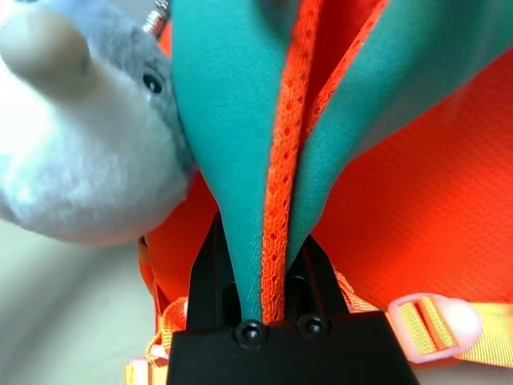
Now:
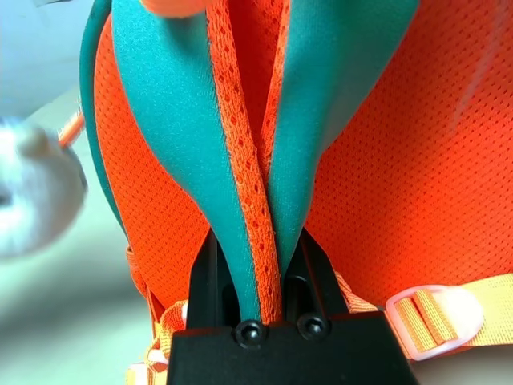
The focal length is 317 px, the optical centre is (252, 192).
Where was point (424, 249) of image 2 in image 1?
[436, 269]
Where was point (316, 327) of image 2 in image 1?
on the gripper
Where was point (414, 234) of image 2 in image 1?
[429, 254]
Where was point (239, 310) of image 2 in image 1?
on the gripper
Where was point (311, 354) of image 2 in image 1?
on the gripper
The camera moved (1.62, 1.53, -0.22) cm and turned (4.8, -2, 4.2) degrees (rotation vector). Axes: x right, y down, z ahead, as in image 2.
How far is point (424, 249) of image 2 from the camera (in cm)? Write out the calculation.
In image 1: (436, 269)
Lens distortion: small
Without the rotation = (436, 269) rotated by (-4.8, 2, -4.2) degrees = (462, 285)
Shift in x = 462 - 424 = 38 px
Pixels from centre = 462 - 252 = 210 px
Depth = (focal length * move right - pixels from centre * move ahead) / shift = (317 * 1.62 - 210 * (-0.22)) / 38 = (513.54 - (-46.2)) / 38 = 559.74 / 38 = 14.7 cm
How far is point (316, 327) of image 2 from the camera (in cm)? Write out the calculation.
In image 1: it moves with the camera, so can't triangulate
Depth: about 7.2 cm
